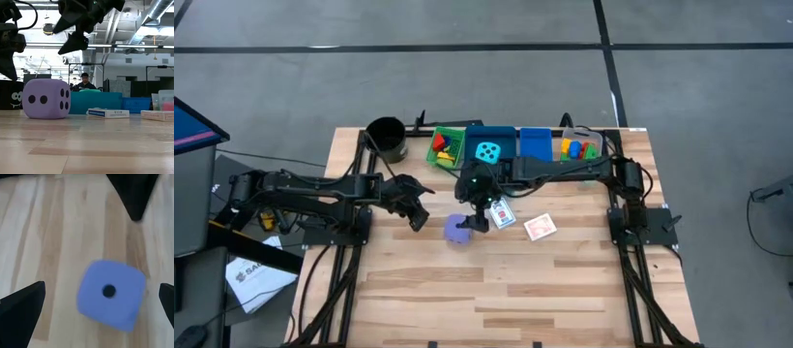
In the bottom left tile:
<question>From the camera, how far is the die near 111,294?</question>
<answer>about 19.1 cm</answer>
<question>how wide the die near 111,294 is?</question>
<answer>about 7.7 cm</answer>
